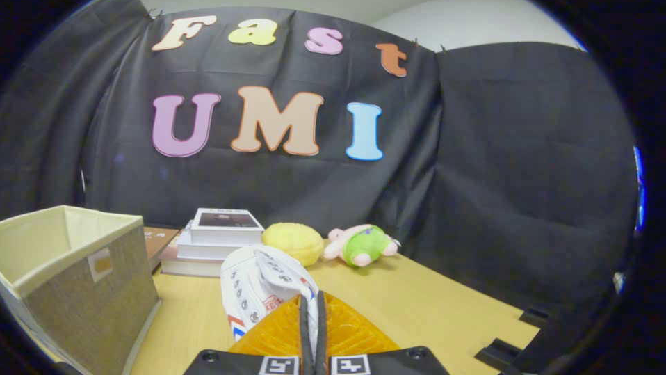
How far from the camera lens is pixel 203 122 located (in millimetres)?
719

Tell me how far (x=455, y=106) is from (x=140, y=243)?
126.6 centimetres

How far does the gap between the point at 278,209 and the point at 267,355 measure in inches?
31.76

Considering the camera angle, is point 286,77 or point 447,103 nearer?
point 286,77

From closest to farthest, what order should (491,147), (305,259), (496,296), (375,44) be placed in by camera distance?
1. (305,259)
2. (496,296)
3. (491,147)
4. (375,44)

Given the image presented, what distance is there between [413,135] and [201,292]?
102.3 cm

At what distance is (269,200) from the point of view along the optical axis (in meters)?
0.84

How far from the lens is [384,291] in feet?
1.33

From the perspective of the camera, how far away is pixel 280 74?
80.3cm

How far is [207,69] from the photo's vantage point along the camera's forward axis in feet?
2.27

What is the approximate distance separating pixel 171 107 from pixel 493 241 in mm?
1387

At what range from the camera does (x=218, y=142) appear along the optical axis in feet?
2.46

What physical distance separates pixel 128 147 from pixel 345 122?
89.1 centimetres

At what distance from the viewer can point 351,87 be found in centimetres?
91.0

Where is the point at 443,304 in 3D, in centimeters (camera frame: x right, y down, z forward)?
(22.1, 25.0, 34.8)

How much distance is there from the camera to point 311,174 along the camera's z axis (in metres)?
0.89

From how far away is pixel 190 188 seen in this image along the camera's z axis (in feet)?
2.37

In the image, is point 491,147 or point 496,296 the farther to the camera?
point 491,147

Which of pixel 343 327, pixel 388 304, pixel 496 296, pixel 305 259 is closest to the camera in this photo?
pixel 343 327

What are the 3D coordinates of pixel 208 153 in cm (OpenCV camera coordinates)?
(-44.9, -15.3, 74.0)

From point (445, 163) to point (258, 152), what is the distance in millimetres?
827

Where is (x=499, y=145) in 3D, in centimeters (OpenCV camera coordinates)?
(70.0, -22.0, 75.1)
